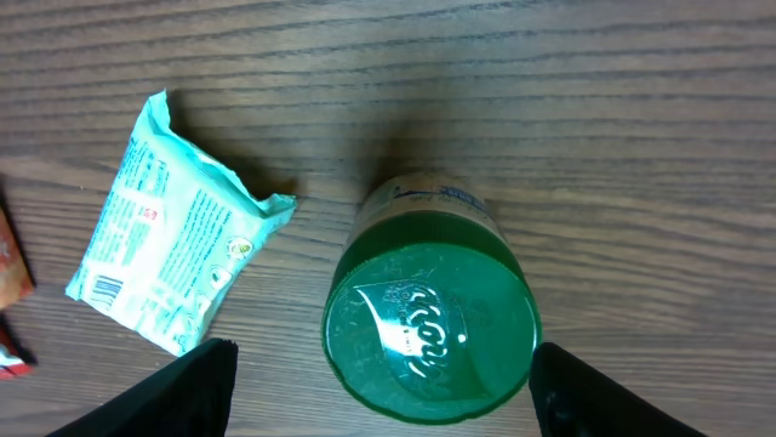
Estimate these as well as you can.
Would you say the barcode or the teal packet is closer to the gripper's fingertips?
the teal packet

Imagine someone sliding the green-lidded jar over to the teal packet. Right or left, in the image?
left

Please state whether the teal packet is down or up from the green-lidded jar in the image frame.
up

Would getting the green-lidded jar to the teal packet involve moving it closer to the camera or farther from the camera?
farther

